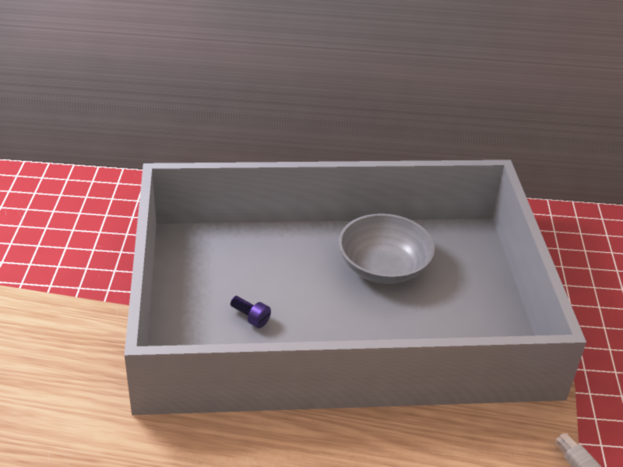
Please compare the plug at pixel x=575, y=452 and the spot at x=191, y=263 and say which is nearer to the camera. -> The nearer one is the plug at pixel x=575, y=452.
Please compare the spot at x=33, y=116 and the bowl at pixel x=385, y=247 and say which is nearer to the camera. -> The nearer one is the bowl at pixel x=385, y=247.
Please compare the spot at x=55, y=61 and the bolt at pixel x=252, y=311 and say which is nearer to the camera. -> The nearer one is the bolt at pixel x=252, y=311.
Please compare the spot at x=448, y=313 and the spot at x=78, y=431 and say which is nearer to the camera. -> The nearer one is the spot at x=78, y=431.
